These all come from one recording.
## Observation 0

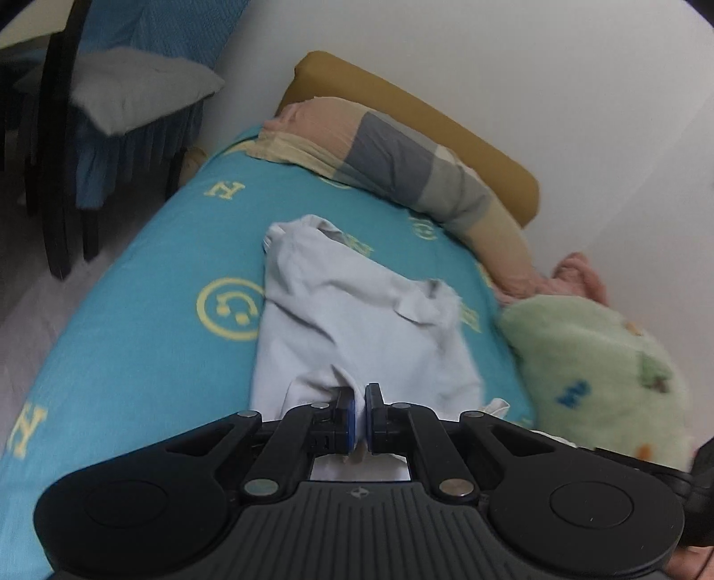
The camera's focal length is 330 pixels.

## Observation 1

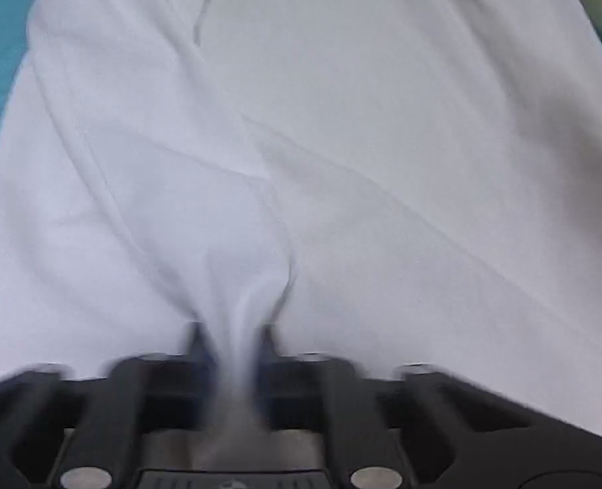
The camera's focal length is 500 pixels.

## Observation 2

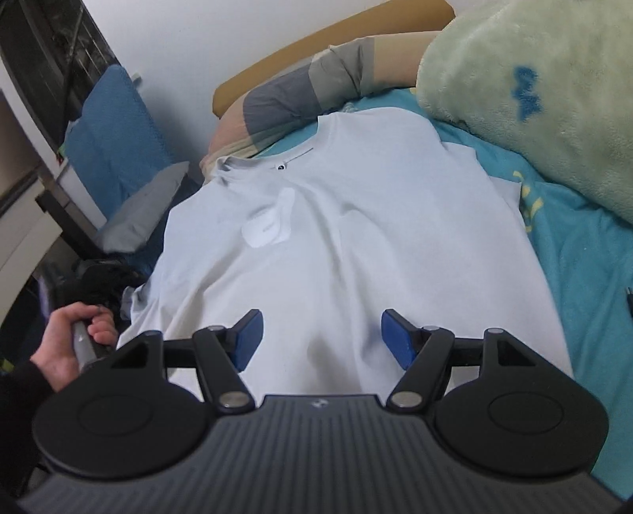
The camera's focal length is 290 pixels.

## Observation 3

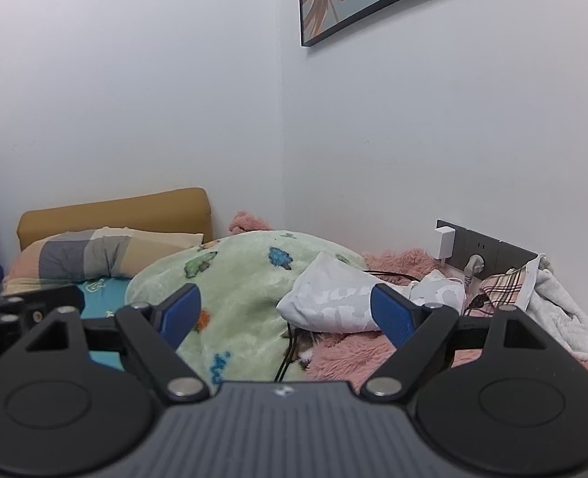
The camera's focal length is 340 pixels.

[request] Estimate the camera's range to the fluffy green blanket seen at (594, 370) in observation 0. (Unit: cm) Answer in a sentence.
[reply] From where the picture was taken, the fluffy green blanket seen at (594, 370) in observation 0 is about 35.6 centimetres away.
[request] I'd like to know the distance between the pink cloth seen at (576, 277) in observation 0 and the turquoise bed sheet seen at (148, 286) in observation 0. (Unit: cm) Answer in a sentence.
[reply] As the crow flies, the pink cloth seen at (576, 277) in observation 0 to the turquoise bed sheet seen at (148, 286) in observation 0 is 97.3 centimetres.
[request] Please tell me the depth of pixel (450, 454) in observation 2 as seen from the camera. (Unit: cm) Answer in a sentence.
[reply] The picture puts pixel (450, 454) in observation 2 at a depth of 4.1 centimetres.
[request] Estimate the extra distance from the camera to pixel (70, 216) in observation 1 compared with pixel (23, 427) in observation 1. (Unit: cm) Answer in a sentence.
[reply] Taking pixel (23, 427) in observation 1 as the reference, pixel (70, 216) in observation 1 is farther away by 11.6 centimetres.
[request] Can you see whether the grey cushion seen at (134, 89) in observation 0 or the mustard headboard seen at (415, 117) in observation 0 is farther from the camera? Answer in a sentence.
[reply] Of the pair the grey cushion seen at (134, 89) in observation 0 and the mustard headboard seen at (415, 117) in observation 0, the one farther out is the mustard headboard.
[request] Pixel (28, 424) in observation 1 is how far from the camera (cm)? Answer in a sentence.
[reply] Pixel (28, 424) in observation 1 has a depth from the camera of 6.8 centimetres.
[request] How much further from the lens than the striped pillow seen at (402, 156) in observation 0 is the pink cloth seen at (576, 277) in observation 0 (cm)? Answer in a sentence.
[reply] The depth gap between the striped pillow seen at (402, 156) in observation 0 and the farther pink cloth seen at (576, 277) in observation 0 is 26.2 centimetres.
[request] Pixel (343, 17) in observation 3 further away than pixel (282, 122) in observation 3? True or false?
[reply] false
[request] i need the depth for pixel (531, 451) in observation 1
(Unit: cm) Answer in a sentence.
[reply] The depth of pixel (531, 451) in observation 1 is 6.7 centimetres.
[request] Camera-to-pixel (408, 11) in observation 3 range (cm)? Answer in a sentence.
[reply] The distance between the lens and pixel (408, 11) in observation 3 is 60.7 centimetres.
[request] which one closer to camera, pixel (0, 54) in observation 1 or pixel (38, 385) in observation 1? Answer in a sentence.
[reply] Out of pixel (0, 54) in observation 1 and pixel (38, 385) in observation 1, closest to the camera is pixel (38, 385) in observation 1.
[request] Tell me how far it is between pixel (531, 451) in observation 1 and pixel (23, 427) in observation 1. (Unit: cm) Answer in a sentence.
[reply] A straight line from pixel (531, 451) in observation 1 to pixel (23, 427) in observation 1 would be 8.0 centimetres long.
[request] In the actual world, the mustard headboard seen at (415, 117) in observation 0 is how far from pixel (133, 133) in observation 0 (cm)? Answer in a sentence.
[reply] The 3D distance between the mustard headboard seen at (415, 117) in observation 0 and pixel (133, 133) in observation 0 comes to 67.7 centimetres.
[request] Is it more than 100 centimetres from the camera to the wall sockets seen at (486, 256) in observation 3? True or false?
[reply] false
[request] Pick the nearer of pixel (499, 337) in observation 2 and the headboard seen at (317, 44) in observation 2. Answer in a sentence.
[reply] For pixel (499, 337) in observation 2 versus the headboard seen at (317, 44) in observation 2, closer to the camera is pixel (499, 337) in observation 2.
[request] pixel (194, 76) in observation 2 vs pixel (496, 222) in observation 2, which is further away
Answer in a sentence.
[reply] Measured from the camera, the farther of pixel (194, 76) in observation 2 and pixel (496, 222) in observation 2 is pixel (194, 76) in observation 2.
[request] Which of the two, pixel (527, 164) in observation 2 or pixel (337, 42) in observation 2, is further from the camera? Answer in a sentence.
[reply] Depth comparison of pixel (527, 164) in observation 2 and pixel (337, 42) in observation 2: the farther is pixel (337, 42) in observation 2.
